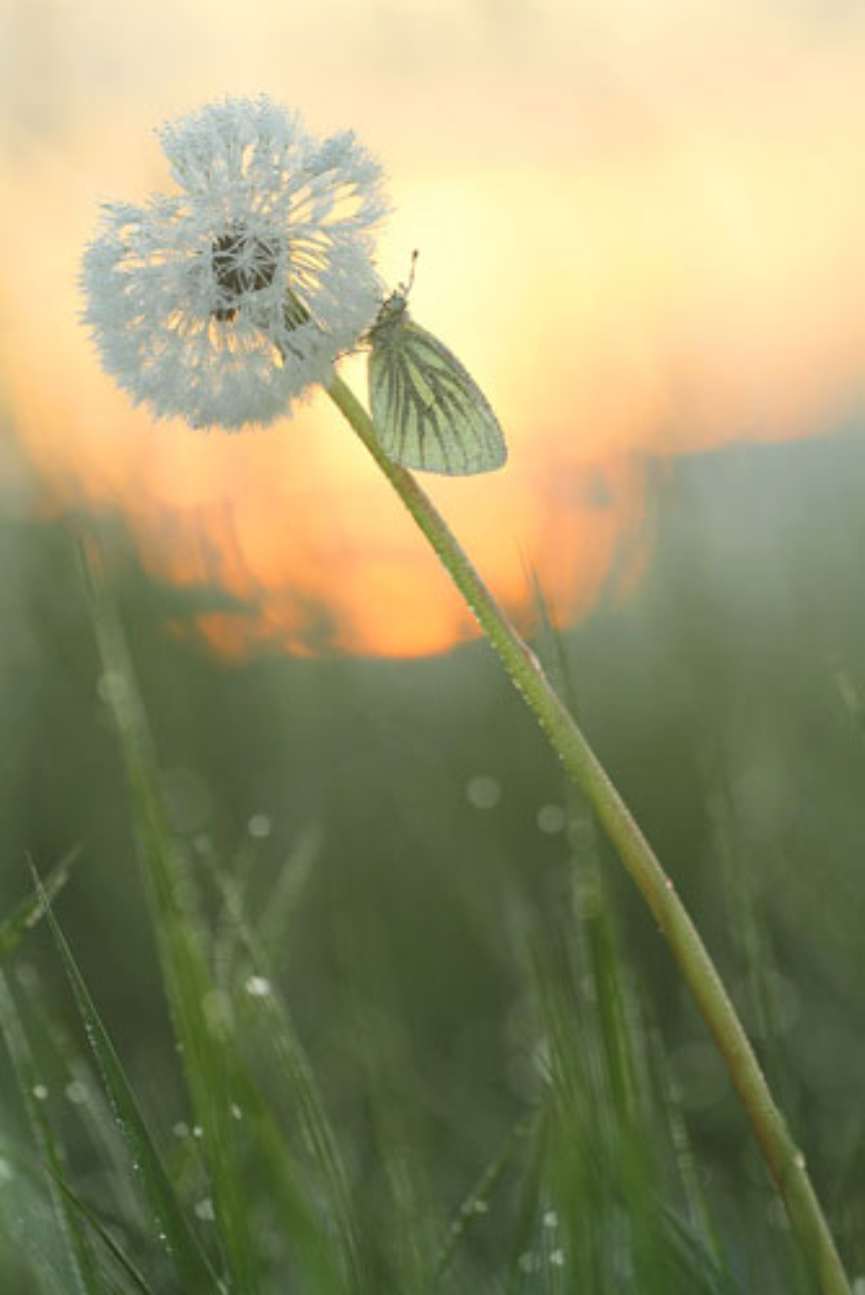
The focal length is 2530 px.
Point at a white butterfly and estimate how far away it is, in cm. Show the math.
Pixel: (428, 400)
Opposite edges: (379, 312), (472, 472)
Size in pixels = sqrt((472 - 379)^2 + (472 - 312)^2) = 185 px
Actual size: about 2.5 cm
Depth = focal length * actual size / size in pixels = 2530 * 2.5 / 185 = 34.2 cm
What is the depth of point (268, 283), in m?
0.323
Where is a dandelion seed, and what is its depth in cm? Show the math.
Pixel: (236, 268)
Opposite edges: (151, 407), (343, 133)
Size in pixels = sqrt((343 - 151)^2 + (407 - 133)^2) = 335 px
Actual size: about 4.3 cm
Depth = focal length * actual size / size in pixels = 2530 * 4.3 / 335 = 32.5 cm
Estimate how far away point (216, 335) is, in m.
0.326
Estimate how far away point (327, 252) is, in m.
0.325
